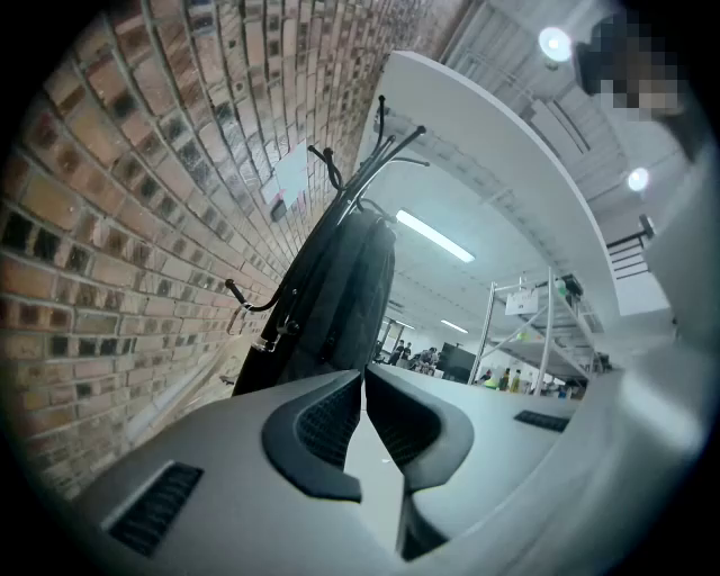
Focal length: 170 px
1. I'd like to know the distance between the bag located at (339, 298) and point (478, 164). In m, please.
Around 1.93 m, point to point.
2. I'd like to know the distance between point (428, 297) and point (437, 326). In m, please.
Around 0.98 m, point to point.
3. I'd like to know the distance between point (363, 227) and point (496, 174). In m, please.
Around 1.88 m, point to point.
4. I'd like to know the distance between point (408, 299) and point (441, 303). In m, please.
Around 0.80 m, point to point.
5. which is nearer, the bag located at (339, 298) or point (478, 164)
The nearer one is the bag located at (339, 298).
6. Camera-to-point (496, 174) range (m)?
1.20 m.
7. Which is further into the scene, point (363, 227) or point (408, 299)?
Point (408, 299) is the farther one.
